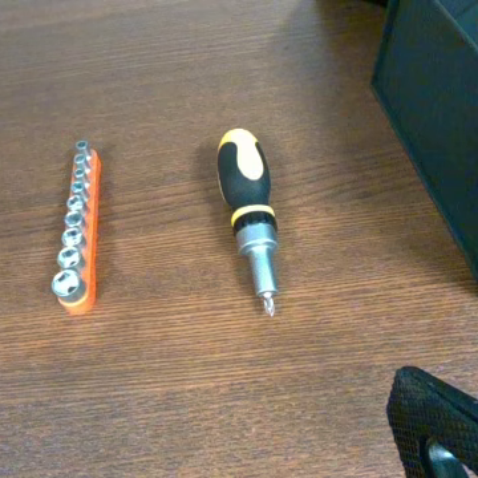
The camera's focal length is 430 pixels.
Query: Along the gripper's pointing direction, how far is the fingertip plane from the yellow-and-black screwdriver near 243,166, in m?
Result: In the gripper's forward direction, the gap from the tips to the yellow-and-black screwdriver near 243,166 measures 0.170 m.
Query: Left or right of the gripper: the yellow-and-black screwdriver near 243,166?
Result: To line up with the yellow-and-black screwdriver near 243,166, the gripper must shift right.
